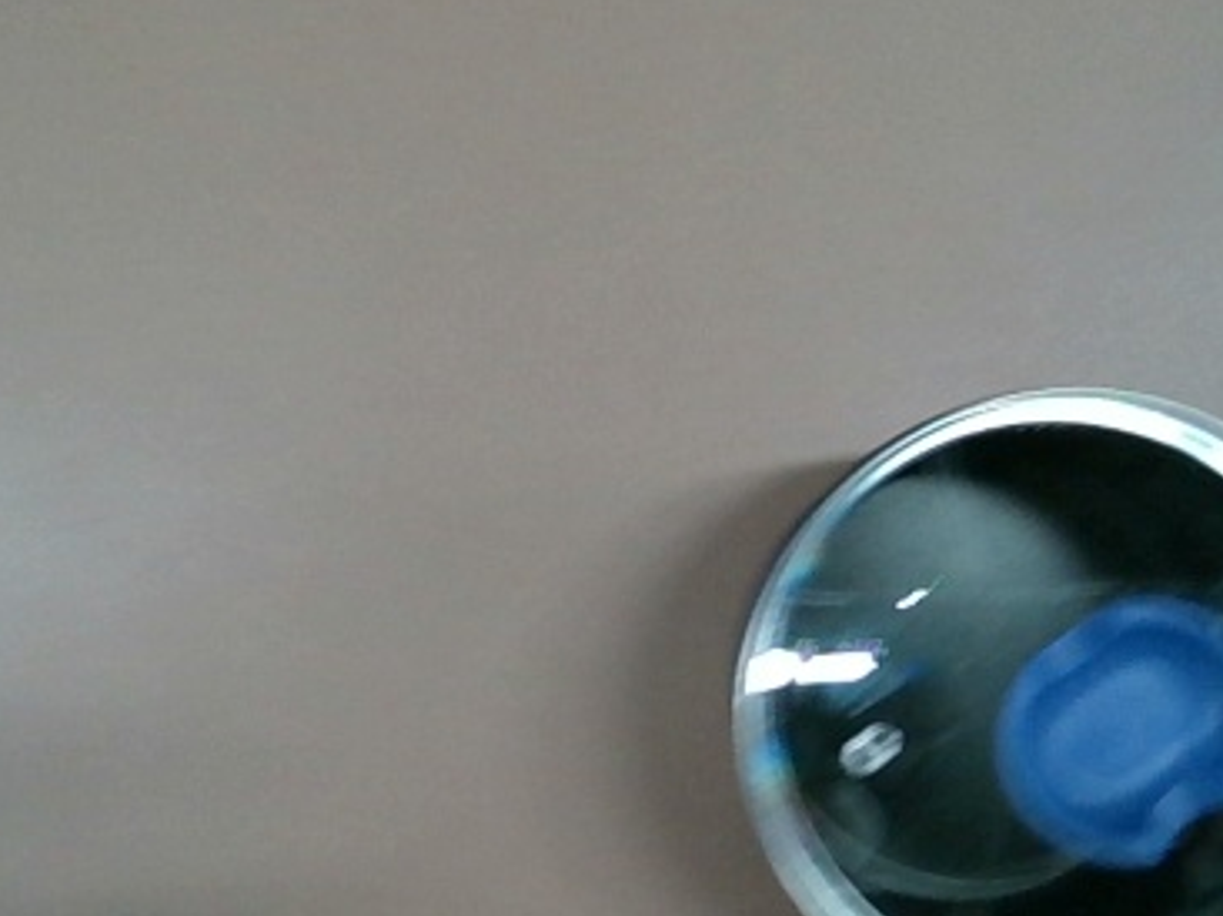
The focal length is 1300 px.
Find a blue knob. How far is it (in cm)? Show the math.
Pixel: (1141, 720)
Endpoints: (1067, 635), (1195, 819)
Size in the image = √((1195 − 1067)² + (819 − 635)²) = 224 px
Real size ≈ 6.0 cm
Distance = focal length × real size / size in the image = 1300 × 6.0 / 224 = 34.8 cm
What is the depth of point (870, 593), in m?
0.413
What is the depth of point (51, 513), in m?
0.443
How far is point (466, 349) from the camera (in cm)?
43.8
